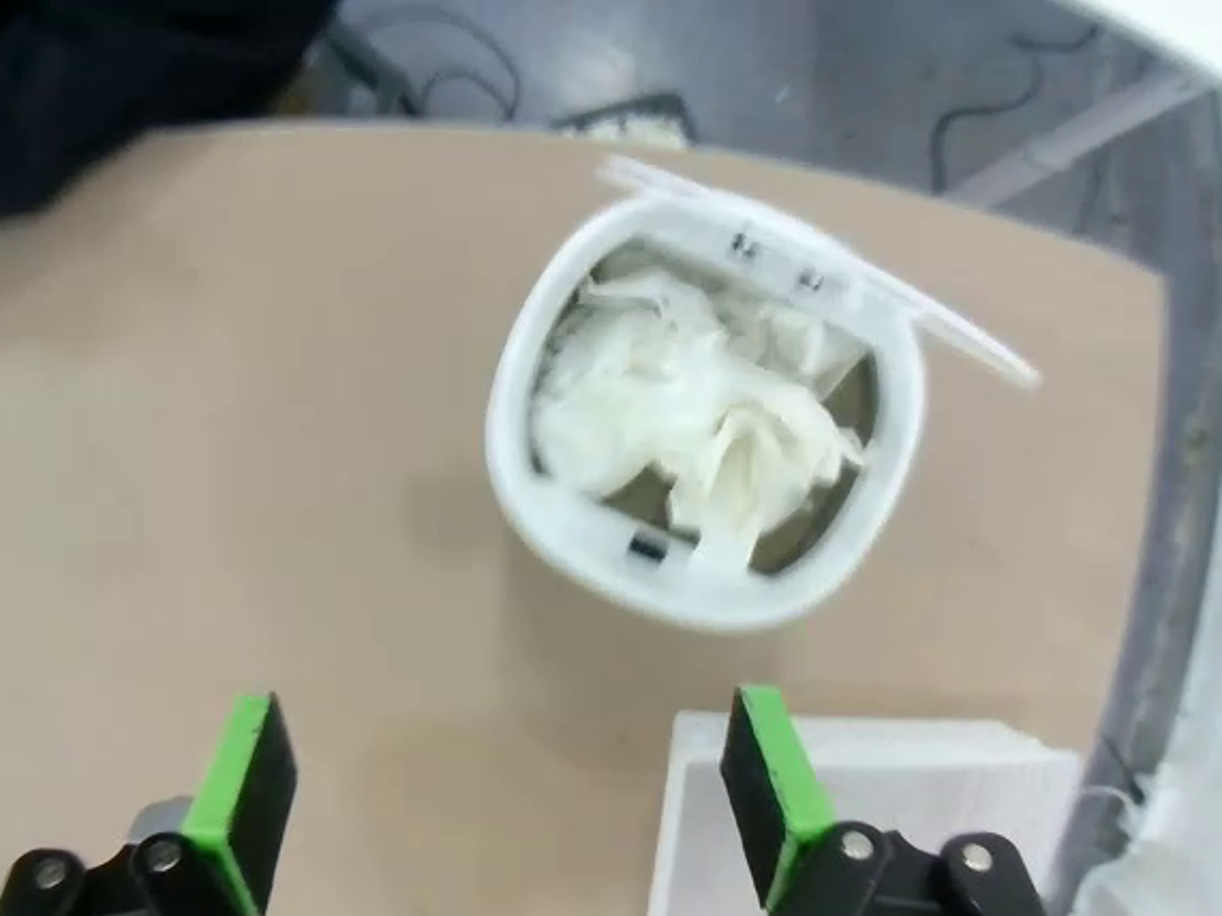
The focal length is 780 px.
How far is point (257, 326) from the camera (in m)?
0.358
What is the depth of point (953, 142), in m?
1.177
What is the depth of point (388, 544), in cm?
37.7
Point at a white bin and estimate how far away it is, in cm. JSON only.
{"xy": [649, 570], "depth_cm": 24.6}
